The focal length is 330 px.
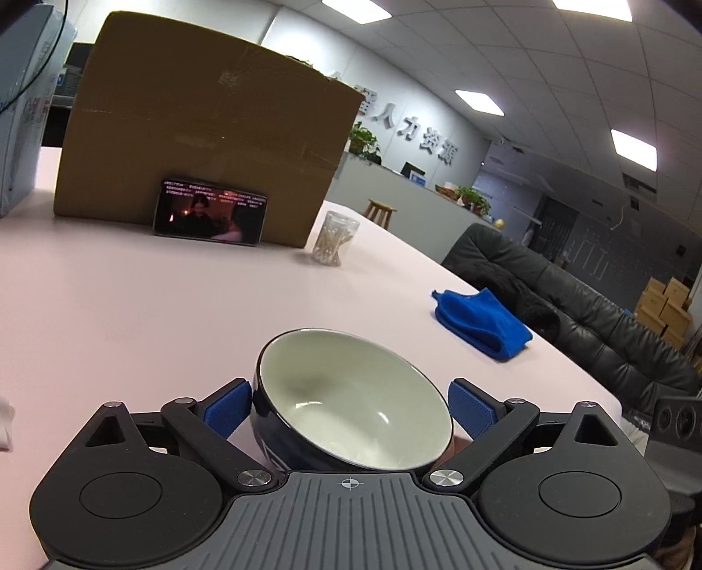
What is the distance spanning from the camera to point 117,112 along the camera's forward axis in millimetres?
276

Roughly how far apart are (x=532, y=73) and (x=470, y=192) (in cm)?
181.8

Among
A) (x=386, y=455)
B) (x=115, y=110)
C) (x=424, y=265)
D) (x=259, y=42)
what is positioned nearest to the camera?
(x=386, y=455)

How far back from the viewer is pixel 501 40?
205.4 centimetres

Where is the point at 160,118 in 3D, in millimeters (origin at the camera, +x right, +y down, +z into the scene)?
(-245, -235, 315)

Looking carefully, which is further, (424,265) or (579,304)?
(579,304)

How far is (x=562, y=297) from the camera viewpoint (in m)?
1.598

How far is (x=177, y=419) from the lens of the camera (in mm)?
79

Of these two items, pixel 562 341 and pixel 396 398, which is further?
pixel 562 341

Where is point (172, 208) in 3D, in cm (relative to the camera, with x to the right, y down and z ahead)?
(-23.7, -12.5, 37.1)

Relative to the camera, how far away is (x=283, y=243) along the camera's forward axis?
1.732ft

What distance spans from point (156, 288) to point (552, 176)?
6541 mm

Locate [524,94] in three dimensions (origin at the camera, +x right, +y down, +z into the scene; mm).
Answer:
(2060, -2510, 2942)

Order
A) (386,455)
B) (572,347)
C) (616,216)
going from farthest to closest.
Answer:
(616,216)
(572,347)
(386,455)

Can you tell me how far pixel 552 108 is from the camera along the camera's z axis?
2.855 meters

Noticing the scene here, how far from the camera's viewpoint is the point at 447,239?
12.527 feet

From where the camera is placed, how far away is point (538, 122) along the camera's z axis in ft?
11.371

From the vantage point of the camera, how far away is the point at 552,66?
6.609 feet

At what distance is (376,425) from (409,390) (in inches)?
1.15

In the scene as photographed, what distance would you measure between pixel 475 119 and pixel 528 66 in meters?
2.708

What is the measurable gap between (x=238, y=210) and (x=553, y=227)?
6716 millimetres

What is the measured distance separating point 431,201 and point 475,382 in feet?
11.343

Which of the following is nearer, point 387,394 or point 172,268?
point 387,394
